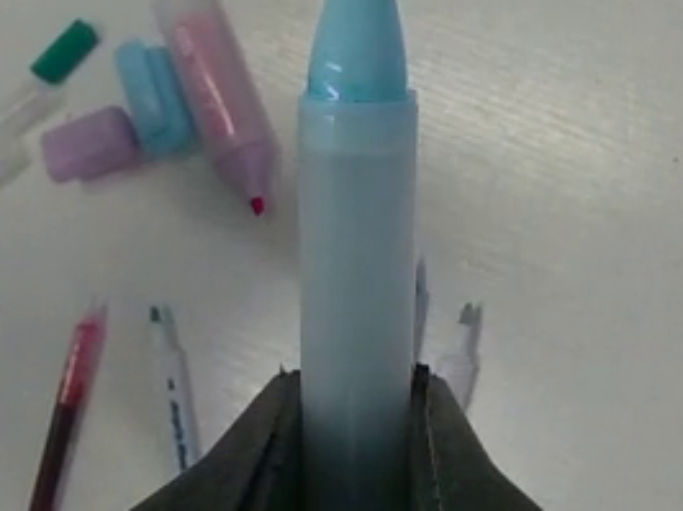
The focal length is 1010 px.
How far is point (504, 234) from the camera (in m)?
0.360
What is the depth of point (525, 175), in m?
0.358
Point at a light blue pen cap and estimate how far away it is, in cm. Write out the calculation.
Pixel: (150, 80)
Edge pixels: (136, 41), (173, 154)
Span in the image = √((173 - 136)² + (154 - 41)²) = 119 px
True span ≈ 4.8 cm
Distance from the camera = focal length · true span / span in the image = 1010 · 4.8 / 119 = 40.7 cm
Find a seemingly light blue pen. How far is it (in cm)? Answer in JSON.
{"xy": [360, 114], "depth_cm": 11.6}
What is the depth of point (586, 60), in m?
0.351
